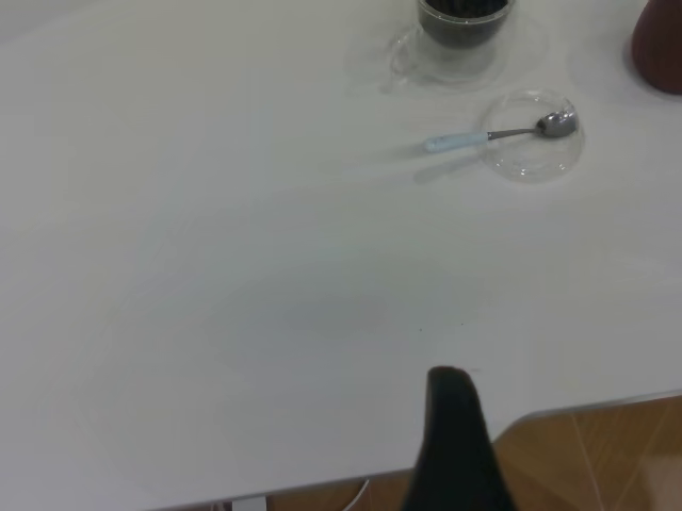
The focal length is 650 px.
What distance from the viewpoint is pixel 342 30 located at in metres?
0.610

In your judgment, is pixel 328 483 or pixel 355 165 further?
pixel 355 165

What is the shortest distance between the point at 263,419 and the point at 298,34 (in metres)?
0.356

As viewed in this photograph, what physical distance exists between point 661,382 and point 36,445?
0.438m

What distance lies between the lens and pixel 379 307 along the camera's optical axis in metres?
0.493

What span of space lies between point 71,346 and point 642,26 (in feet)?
1.728

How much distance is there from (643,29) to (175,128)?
40.5 centimetres

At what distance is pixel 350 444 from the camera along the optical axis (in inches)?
17.80

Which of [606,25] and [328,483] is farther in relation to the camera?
[606,25]

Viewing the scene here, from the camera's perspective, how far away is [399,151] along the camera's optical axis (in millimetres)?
551

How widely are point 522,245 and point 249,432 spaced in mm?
249

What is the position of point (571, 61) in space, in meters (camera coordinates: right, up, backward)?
(0.198, 0.179, -0.583)

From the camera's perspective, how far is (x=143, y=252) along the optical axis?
0.520 m

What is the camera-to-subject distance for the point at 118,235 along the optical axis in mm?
528

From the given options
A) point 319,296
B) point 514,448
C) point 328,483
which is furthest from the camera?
point 514,448

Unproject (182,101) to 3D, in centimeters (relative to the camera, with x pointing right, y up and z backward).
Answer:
(-14.7, 14.4, -58.2)

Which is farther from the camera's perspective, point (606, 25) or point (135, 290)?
point (606, 25)

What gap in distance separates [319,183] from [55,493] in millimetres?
298

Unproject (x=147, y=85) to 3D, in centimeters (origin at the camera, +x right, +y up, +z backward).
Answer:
(-18.0, 16.0, -59.1)

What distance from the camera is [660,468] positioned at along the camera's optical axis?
1176 millimetres

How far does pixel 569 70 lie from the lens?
22.76 inches

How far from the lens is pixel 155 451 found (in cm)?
45.5

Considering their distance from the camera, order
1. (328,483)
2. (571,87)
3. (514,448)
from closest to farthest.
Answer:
(328,483)
(571,87)
(514,448)
